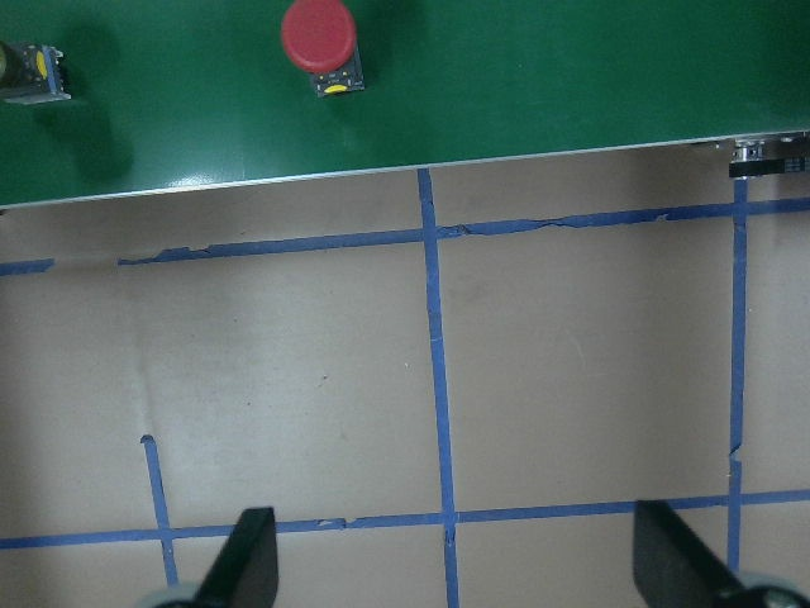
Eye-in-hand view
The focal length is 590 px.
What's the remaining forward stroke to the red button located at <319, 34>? Approximately 16.6 centimeters.
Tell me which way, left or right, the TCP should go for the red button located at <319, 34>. Left.
